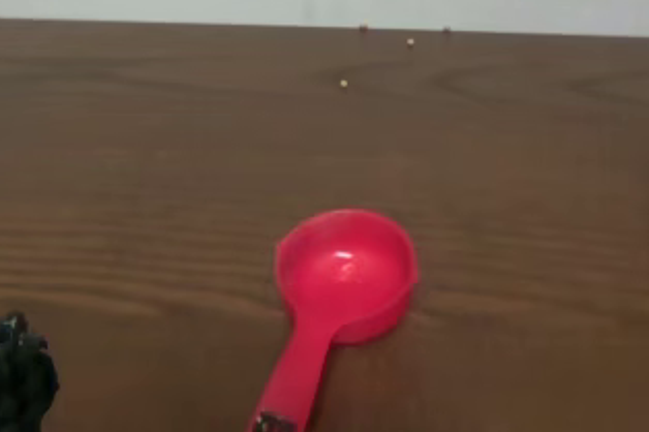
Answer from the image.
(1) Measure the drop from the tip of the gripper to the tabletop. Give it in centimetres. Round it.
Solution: 17
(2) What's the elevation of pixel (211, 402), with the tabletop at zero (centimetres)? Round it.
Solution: 0
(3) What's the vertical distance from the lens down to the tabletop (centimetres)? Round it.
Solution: 24
